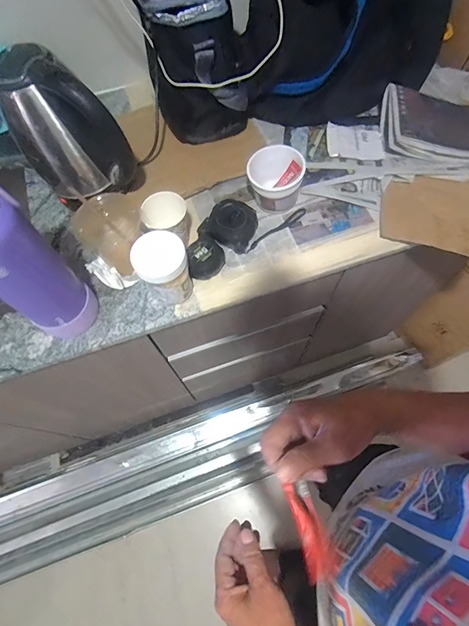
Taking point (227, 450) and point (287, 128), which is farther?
point (227, 450)

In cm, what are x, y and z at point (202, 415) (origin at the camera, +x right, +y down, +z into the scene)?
(-12.8, 41.2, 139.2)

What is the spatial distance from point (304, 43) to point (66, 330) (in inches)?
26.83

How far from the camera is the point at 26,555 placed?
1.252 metres

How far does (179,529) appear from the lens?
4.296 feet

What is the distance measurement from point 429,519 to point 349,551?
99mm

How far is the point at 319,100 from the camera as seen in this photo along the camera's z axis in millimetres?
671

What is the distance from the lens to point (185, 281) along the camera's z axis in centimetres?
53.5

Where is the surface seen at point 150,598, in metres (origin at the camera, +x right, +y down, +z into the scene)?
(-0.298, 1.013, 1.235)

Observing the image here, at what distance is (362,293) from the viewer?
126.0 centimetres

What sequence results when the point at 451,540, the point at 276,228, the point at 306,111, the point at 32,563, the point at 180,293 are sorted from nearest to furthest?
the point at 451,540, the point at 180,293, the point at 276,228, the point at 306,111, the point at 32,563

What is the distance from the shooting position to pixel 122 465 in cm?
129.5

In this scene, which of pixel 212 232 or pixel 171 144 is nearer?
pixel 212 232

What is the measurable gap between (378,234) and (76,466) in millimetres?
1334

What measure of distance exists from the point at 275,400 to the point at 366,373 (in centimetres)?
38.4

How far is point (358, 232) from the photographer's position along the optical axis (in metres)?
0.605

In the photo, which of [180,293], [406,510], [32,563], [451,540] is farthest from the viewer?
[32,563]

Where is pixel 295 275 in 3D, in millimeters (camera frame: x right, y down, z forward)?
(103, -63, 583)

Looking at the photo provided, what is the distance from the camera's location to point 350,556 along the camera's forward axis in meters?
0.353

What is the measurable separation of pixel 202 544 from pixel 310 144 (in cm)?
137.3

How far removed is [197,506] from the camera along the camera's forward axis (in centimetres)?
131.8

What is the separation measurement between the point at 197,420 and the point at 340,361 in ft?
2.054
